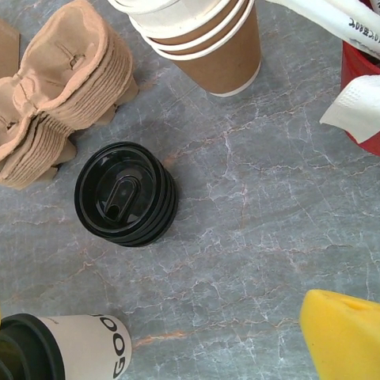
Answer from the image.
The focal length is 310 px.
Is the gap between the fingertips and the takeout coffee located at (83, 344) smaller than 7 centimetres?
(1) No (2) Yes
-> (1)
